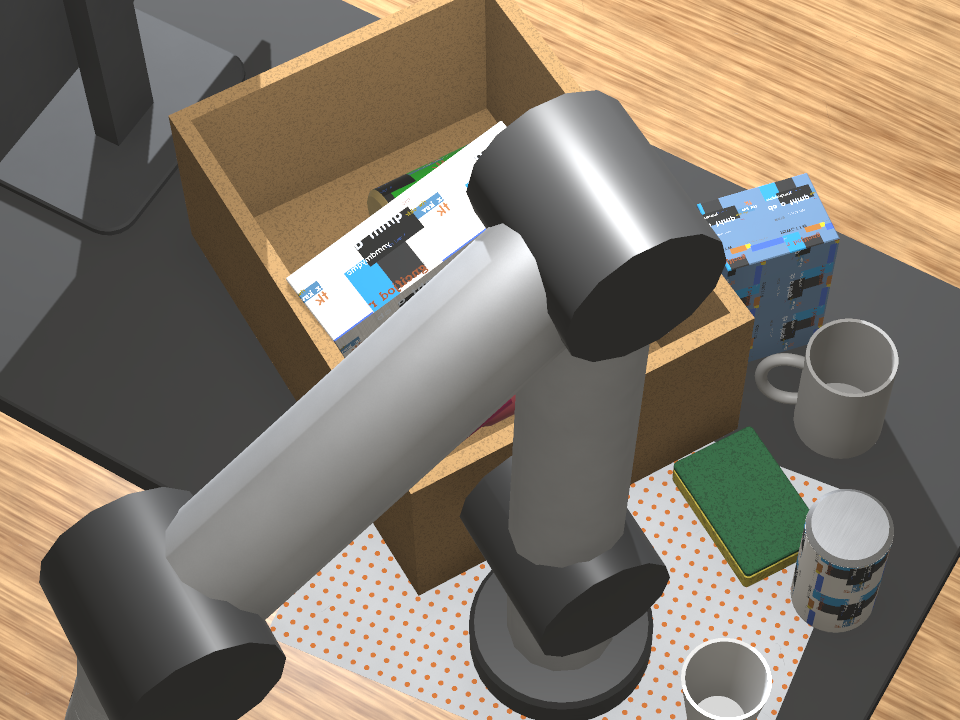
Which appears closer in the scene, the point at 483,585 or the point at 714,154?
the point at 483,585

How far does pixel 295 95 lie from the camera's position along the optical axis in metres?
2.03

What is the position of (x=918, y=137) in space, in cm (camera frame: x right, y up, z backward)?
(59.5, 30.2, -334.5)

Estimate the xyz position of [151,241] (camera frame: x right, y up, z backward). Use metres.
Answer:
(-0.283, 0.102, -2.124)

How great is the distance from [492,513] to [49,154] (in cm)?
62.7

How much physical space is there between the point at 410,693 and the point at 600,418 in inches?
16.99

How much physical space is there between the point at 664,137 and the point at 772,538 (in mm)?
1479

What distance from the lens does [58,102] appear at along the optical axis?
2191mm

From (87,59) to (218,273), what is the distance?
210 mm

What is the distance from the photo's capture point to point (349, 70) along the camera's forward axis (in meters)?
2.04

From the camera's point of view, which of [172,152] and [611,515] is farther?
[172,152]

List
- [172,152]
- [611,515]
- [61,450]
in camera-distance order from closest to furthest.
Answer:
[611,515] → [172,152] → [61,450]

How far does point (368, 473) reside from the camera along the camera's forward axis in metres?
1.43

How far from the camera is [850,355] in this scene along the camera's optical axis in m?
2.00

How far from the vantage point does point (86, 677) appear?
1501 mm

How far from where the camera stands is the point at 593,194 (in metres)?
1.39

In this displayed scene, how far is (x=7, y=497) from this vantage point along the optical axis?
3.07 meters

